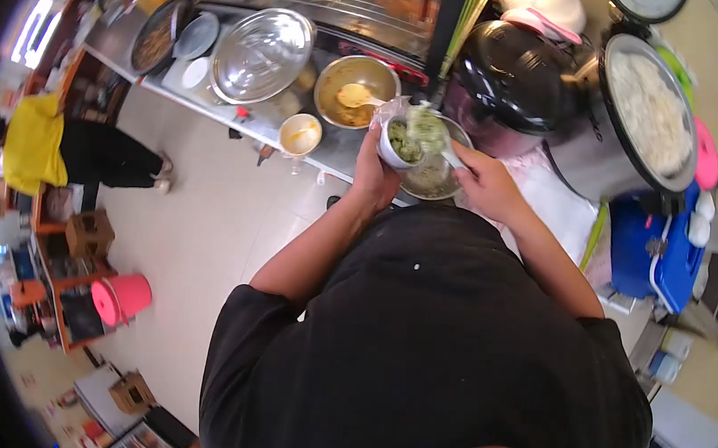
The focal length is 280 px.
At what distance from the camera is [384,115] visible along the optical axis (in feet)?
1.361

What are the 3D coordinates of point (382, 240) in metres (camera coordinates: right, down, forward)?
(0.032, 0.022, 0.369)

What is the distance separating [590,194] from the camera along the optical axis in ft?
1.817

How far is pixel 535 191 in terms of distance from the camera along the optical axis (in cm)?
57.3

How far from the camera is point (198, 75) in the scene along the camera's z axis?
1.773 ft

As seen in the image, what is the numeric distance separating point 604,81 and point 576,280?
371mm

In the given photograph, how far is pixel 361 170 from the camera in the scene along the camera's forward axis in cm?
41.1

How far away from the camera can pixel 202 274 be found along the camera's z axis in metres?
1.756

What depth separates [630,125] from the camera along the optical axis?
0.335m

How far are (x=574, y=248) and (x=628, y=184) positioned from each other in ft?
0.849

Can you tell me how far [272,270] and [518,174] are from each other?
588mm

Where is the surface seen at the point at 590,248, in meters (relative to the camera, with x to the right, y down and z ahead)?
(0.648, 0.085, 0.575)

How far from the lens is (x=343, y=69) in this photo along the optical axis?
588 millimetres

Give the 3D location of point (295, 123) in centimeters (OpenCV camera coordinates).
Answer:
(-15.8, -23.5, 61.4)

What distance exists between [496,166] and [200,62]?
72.7cm

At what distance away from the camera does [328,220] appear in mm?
419

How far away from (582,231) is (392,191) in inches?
22.19
